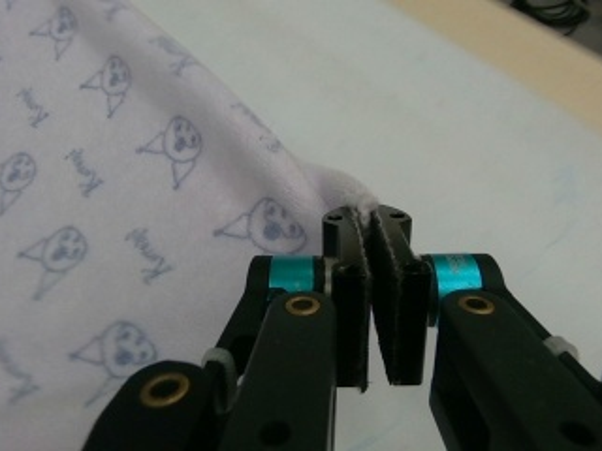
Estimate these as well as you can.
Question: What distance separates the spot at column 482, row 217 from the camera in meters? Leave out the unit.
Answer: 0.176

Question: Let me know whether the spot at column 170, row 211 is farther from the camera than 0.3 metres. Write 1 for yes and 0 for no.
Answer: 0

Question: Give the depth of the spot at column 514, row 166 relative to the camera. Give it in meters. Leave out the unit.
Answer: 0.187

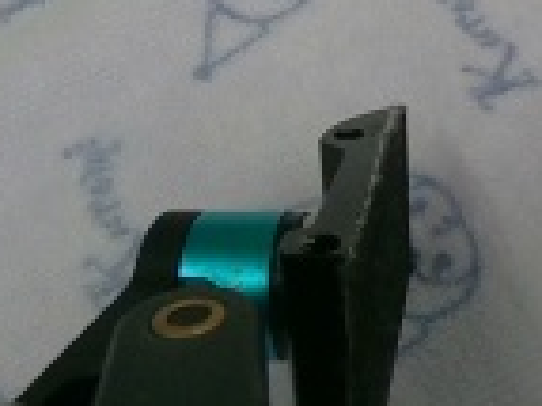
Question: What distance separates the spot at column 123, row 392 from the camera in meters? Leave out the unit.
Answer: 0.067

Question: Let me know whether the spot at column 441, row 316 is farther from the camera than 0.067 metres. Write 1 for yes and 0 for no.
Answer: 1

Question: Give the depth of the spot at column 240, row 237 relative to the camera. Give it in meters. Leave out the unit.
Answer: 0.085

